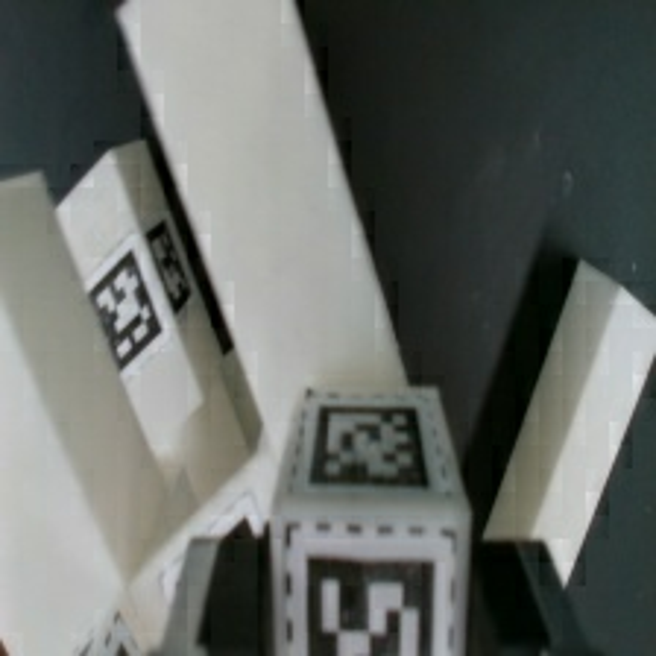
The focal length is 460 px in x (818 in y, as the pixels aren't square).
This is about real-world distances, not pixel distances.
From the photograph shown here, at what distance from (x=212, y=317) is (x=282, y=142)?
118 millimetres

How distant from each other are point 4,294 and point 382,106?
0.444 ft

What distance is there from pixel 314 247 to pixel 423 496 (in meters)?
0.041

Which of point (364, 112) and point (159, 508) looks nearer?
point (159, 508)

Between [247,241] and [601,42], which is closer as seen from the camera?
[247,241]

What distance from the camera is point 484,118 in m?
0.191

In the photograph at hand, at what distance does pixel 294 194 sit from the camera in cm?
9.5

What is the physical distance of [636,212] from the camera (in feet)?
0.648

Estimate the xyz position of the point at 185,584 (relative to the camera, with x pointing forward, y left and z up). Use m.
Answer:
(0.072, 0.023, -0.023)

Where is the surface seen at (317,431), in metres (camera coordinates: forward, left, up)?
(0.079, 0.003, -0.011)

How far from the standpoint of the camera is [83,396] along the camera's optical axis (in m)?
0.117

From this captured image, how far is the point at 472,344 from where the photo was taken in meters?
0.205

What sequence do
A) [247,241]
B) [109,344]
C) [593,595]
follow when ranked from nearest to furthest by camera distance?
1. [247,241]
2. [109,344]
3. [593,595]

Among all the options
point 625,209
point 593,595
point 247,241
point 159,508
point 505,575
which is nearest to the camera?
point 505,575

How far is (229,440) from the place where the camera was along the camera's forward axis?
19.1 cm

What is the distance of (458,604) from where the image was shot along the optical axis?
6.9cm

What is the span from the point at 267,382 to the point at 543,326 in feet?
0.488

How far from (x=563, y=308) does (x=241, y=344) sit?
0.519ft

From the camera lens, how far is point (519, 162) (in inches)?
7.62

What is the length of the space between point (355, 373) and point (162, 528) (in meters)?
0.065

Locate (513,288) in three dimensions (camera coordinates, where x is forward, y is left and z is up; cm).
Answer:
(20.1, -7.9, 0.8)

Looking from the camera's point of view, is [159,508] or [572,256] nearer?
[159,508]

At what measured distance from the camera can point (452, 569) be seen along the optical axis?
6.8 cm
